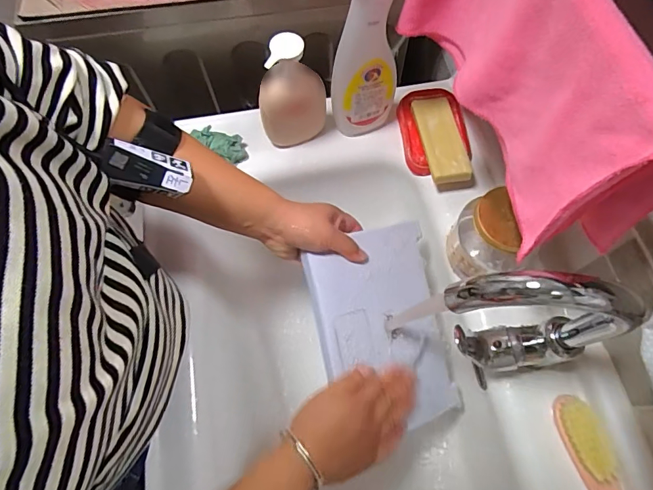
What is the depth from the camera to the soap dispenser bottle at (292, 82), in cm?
56.3
